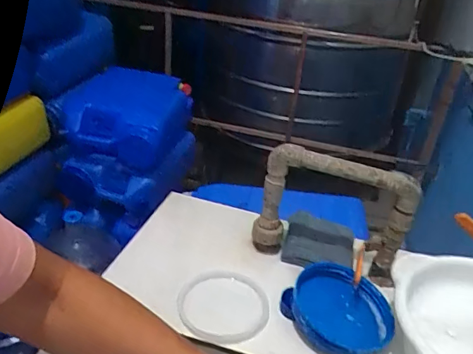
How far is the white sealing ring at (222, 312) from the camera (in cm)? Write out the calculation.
Edges: (177, 307), (269, 307)
Physical size ~ 11.4 cm
Apparent size = 269 - 177 = 92 px
Focal length ~ 440 px
Depth = focal length * physical size / apparent size = 440 * 11.4 / 92 = 54.5 cm
